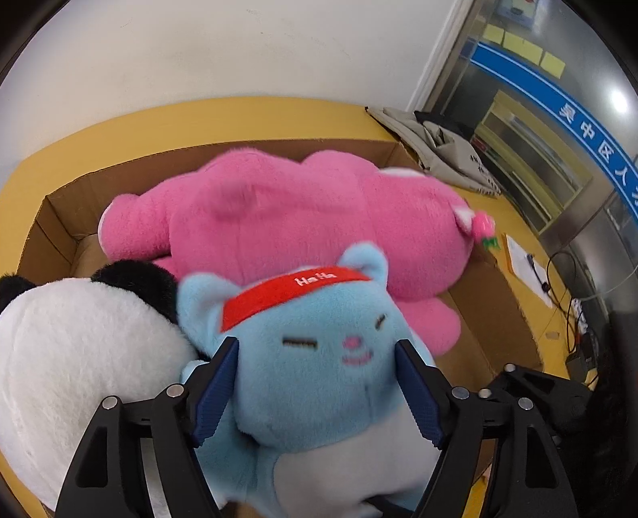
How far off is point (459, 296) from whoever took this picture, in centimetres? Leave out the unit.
26
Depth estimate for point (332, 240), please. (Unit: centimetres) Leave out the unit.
15
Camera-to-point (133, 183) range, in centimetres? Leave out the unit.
19
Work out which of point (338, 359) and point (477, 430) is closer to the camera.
point (477, 430)
